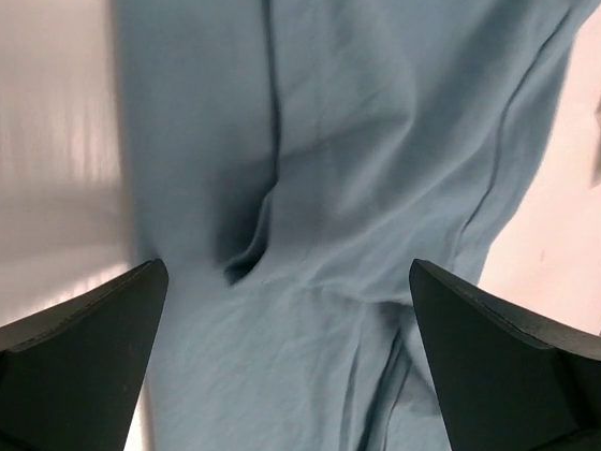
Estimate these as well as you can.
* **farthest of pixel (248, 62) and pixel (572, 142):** pixel (572, 142)
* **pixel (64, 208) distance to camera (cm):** 13.1
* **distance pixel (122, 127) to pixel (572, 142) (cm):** 37.3
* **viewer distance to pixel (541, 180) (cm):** 34.9
